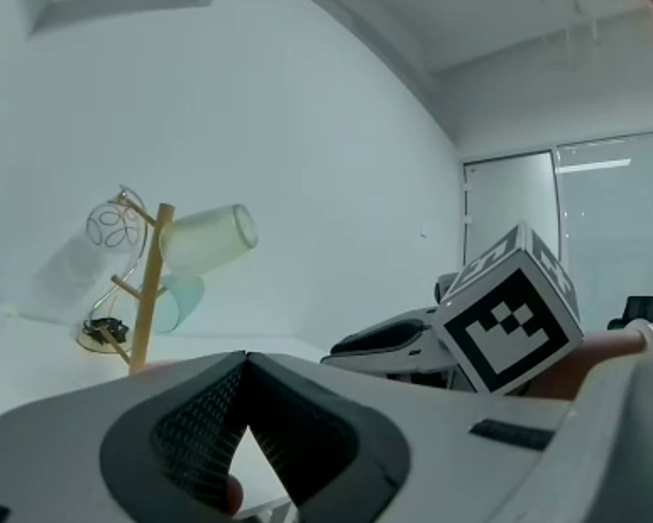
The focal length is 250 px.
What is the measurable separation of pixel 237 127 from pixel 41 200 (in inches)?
26.46

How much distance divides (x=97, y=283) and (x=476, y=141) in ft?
10.71

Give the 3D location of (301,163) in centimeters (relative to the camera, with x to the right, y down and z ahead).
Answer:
(-9.0, -40.5, 101.2)

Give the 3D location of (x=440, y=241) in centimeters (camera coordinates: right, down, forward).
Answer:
(95.7, -15.0, 217.0)

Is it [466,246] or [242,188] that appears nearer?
[242,188]

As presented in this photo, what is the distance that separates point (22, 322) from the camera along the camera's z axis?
35.4 cm

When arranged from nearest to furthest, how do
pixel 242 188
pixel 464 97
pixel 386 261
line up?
pixel 242 188 → pixel 386 261 → pixel 464 97

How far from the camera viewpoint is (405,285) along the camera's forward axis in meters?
1.72

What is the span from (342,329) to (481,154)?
2.39 m

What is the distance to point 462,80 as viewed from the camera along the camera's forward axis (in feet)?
8.32

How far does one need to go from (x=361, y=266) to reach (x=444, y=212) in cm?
128.5

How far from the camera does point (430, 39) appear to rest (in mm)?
2155

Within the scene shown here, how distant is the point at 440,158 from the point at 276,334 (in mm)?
2082

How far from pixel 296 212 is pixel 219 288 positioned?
17.01 inches

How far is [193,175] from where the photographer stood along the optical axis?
0.69 m

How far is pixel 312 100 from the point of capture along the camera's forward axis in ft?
3.39

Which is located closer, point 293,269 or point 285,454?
point 285,454

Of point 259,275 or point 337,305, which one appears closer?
point 259,275

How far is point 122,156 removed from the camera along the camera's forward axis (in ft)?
1.72

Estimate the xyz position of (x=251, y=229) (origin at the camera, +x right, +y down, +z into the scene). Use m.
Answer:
(-0.084, -0.036, 0.280)

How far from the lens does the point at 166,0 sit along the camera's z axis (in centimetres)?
50.2

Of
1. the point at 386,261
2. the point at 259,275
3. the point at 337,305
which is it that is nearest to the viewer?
the point at 259,275

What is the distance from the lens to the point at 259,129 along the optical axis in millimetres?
849
